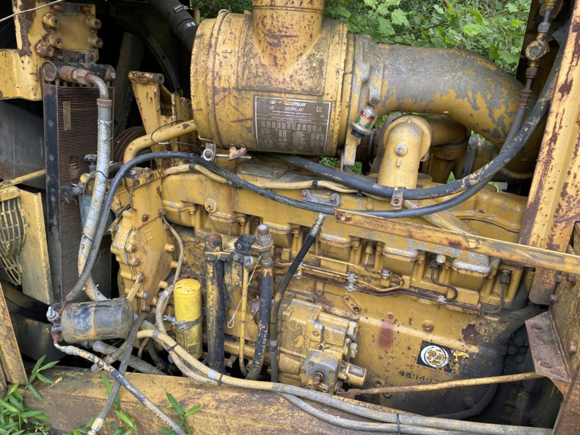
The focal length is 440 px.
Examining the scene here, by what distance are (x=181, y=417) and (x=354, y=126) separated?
4.72 feet

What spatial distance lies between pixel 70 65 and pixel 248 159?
0.94 metres

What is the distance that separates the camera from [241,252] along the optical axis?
6.55 feet

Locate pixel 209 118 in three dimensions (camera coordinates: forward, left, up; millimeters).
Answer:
(1941, 352, 433)

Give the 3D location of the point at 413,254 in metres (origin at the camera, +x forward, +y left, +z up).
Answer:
(1.93, -0.54, -0.16)

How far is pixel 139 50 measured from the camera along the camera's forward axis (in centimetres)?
310

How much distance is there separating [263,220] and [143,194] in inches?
24.1

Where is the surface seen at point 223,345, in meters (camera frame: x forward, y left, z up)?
(2.21, 0.33, -0.64)

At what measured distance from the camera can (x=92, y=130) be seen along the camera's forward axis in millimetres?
2256

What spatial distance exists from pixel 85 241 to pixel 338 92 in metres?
1.36

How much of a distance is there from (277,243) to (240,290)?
298 mm

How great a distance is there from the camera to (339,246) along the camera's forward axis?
2045mm

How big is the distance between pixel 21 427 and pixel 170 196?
1284 mm

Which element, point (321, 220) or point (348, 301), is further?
point (348, 301)

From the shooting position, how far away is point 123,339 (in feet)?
8.30

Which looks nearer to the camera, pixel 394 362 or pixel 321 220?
pixel 321 220

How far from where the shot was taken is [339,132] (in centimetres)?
190

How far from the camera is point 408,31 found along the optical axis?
570cm

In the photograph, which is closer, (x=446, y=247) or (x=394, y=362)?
(x=446, y=247)

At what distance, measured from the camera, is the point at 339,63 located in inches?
70.5

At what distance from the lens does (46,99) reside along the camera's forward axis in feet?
6.66
